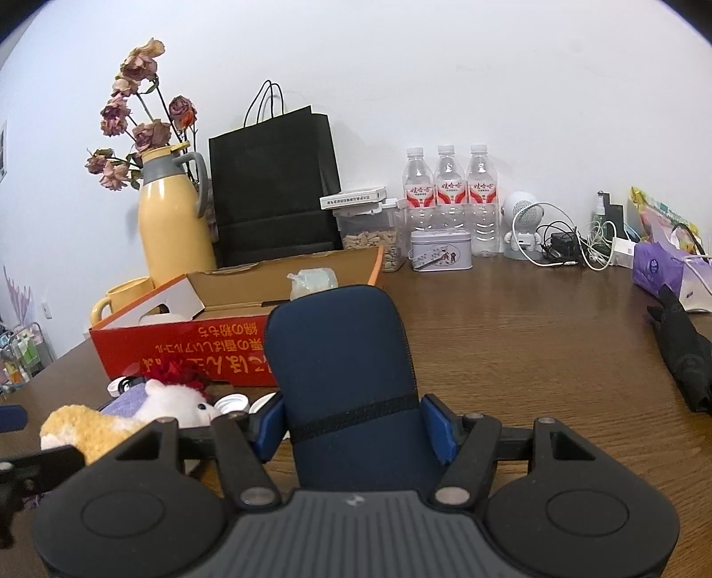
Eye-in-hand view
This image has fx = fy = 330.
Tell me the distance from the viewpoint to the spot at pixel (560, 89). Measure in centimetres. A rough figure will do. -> roughly 46 cm
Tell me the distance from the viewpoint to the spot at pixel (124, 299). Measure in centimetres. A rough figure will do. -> roughly 48 cm
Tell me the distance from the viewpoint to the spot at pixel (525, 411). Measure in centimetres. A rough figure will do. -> roughly 21 cm
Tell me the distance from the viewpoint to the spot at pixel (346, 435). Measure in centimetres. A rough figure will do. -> roughly 12 cm
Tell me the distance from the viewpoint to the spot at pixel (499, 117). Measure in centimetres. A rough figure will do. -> roughly 53 cm
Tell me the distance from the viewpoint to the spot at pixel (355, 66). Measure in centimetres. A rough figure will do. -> roughly 54 cm
